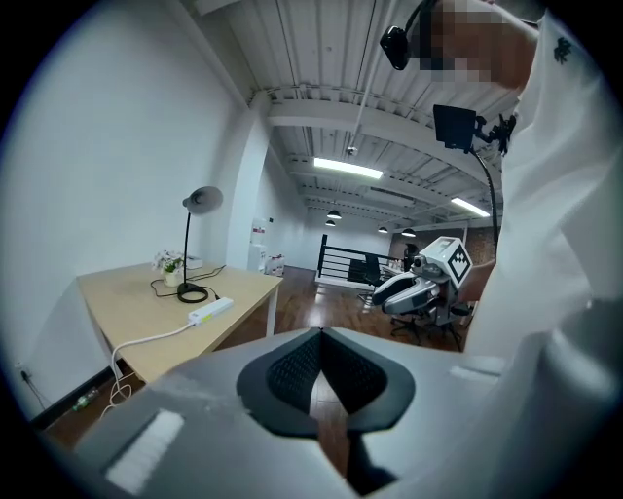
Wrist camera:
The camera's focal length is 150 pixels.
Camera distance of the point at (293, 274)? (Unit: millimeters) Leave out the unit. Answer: 4085
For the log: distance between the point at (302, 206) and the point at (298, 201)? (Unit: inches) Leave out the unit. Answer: 8.2
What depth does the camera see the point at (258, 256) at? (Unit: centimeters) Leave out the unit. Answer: 217.6
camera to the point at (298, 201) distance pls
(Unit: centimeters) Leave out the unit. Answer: 449.8
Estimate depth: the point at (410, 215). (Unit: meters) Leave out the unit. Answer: 4.172
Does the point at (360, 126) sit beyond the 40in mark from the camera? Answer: Yes.
